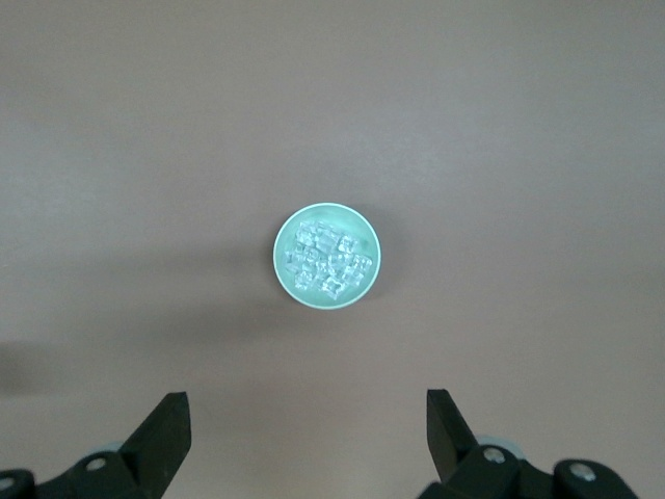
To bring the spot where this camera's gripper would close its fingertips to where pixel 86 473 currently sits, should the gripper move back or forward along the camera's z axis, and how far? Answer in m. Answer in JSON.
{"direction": "back", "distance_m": 0.065}

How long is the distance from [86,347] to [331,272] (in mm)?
367

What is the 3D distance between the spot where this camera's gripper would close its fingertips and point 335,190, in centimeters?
40.1

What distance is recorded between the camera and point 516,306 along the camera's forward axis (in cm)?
55.9

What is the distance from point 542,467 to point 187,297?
57.4 cm

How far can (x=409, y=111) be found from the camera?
0.526 meters

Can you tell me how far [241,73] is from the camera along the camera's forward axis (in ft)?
1.702

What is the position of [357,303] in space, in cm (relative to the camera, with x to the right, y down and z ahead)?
(3.2, 7.2, 55.8)

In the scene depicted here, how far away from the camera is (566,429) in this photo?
1.913ft

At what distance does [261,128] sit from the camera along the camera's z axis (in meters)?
0.528

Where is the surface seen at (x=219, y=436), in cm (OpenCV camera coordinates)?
(-16.8, 27.0, 58.3)

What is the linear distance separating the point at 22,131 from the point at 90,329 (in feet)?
0.916

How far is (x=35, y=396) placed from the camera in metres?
0.574

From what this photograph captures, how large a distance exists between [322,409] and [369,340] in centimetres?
12.2

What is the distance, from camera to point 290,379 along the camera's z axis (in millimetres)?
572

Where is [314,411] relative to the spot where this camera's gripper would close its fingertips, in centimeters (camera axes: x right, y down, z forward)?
(-1.9, 17.1, 41.4)

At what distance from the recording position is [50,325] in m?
0.561

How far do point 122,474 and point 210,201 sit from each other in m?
0.472

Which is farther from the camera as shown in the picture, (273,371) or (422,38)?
(273,371)

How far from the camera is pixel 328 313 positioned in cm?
56.0

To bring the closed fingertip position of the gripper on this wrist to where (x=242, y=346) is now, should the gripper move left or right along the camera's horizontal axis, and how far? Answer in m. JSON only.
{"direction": "left", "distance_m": 0.119}

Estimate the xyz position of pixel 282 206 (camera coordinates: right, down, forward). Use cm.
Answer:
(-7.1, -6.0, 54.1)

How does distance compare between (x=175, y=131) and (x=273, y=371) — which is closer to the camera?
(x=175, y=131)

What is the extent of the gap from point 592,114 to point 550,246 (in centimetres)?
18.2

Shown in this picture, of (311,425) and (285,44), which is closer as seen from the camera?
(285,44)
